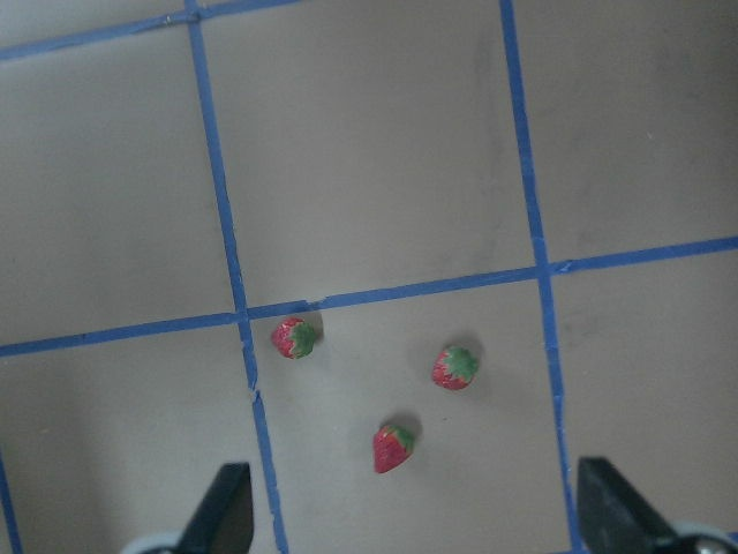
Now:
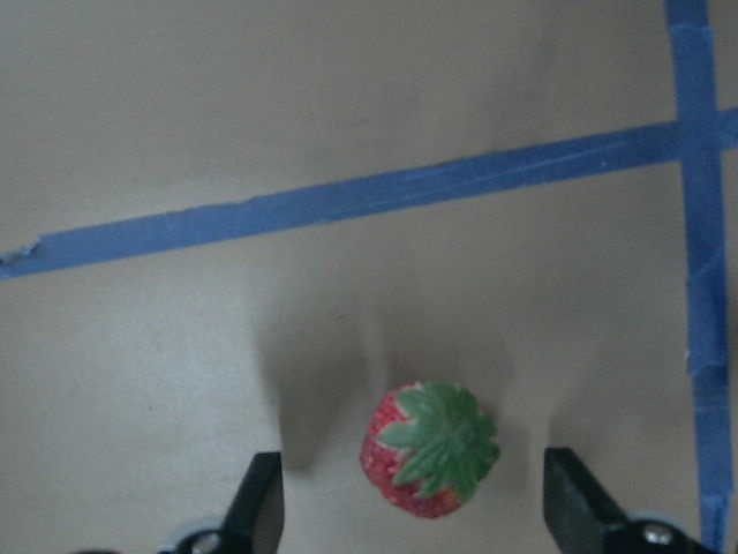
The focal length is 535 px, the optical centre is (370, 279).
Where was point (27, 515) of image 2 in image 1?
[303, 398]
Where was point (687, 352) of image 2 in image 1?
[544, 342]
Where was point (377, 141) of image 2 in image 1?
[438, 268]
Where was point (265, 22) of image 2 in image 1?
[404, 230]
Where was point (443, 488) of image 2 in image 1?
[458, 378]
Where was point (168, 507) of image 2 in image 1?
[357, 395]
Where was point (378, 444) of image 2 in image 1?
[439, 363]
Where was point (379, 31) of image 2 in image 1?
[440, 234]
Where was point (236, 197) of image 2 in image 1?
[390, 285]
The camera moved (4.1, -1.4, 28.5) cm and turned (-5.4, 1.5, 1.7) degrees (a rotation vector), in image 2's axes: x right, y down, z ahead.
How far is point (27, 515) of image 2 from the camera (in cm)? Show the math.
Same point in image 1: (303, 398)
Lens distortion: small
Without the rotation = (303, 398) rotated by (5.4, -1.5, -1.7) degrees = (293, 348)
Parallax in x = 293 − 27 = 266 px
Pixels from centre = 293 − 370 = -77 px
Depth = (focal length × move right − pixels from centre × move ahead) ÷ parallax = (535 × 4.1 − (-77) × 28.5) ÷ 266 = (2193.5 − (-2194.5)) ÷ 266 = 4388 ÷ 266 = 16.5 cm
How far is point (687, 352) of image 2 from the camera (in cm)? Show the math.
Same point in image 1: (544, 342)
Lens distortion: small
Without the rotation = (544, 342) rotated by (5.4, -1.5, -1.7) degrees = (529, 286)
Parallax in x = 529 − 687 = -158 px
Pixels from centre = 529 − 370 = 159 px
Depth = (focal length × move right − pixels from centre × move ahead) ÷ parallax = (535 × 4.1 − 159 × 28.5) ÷ (-158) = (2193.5 − 4531.5) ÷ (-158) = -2338 ÷ (-158) = 14.8 cm
